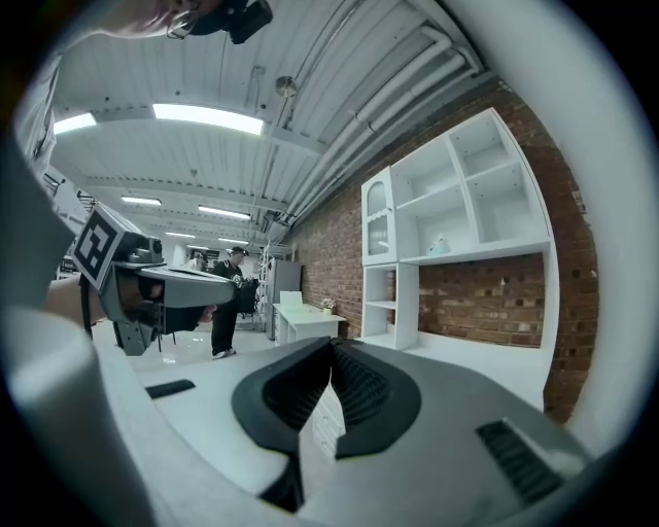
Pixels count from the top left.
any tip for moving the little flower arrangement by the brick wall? lift it gently from the base, keep it upright
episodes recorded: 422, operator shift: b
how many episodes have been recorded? 422 episodes
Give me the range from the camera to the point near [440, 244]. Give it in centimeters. 63.3 centimetres
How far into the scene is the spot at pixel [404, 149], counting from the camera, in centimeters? 115.0 centimetres
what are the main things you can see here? gripper jaws, white shelving unit, brick wall, desk, flowers, person in dark clothes, ceiling lights, pipes
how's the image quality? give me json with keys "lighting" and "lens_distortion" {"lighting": "bright, from ceiling lights", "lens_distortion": "strong fisheye"}
